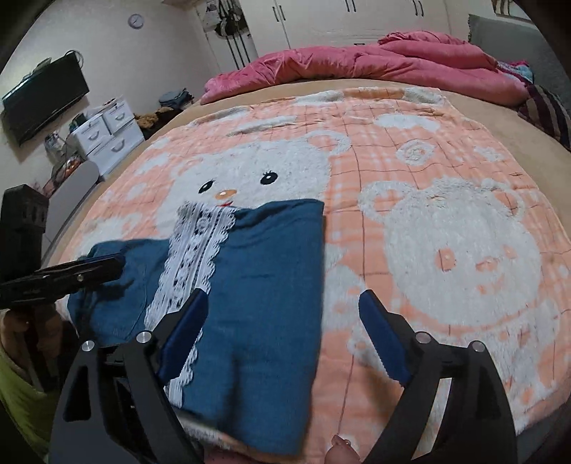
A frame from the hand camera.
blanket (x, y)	column 446, row 150
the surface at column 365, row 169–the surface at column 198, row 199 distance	25.7 centimeters
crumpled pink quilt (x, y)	column 393, row 64
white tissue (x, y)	no white tissue visible
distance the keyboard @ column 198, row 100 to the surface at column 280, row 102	not in the image
